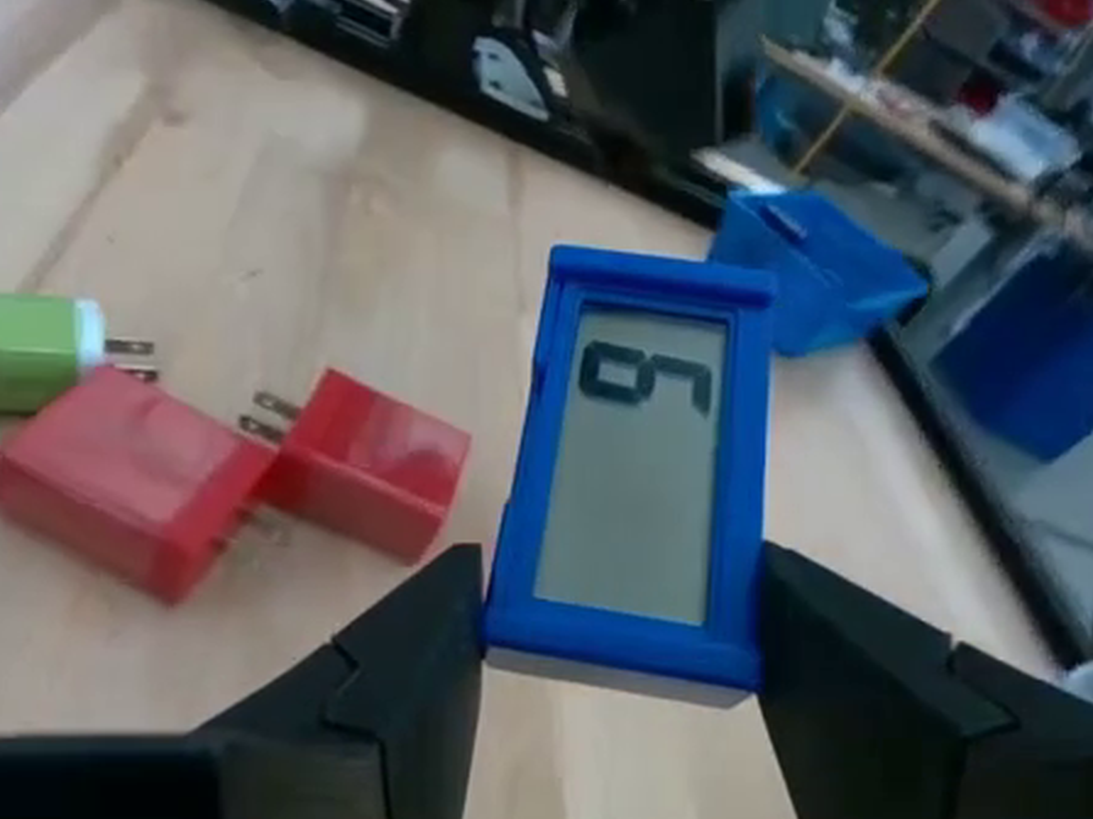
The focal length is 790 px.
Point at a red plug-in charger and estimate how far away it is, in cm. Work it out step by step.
Location: (125, 475)
Edges: (27, 423), (231, 530)
Apparent span = √((231 - 27)² + (530 - 423)²) = 230 px
Actual span ≈ 5.8 cm
Depth = focal length × actual span / apparent span = 790 × 5.8 / 230 = 19.9 cm
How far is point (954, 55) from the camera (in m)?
2.926
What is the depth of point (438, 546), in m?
0.273
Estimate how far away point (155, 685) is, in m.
0.199
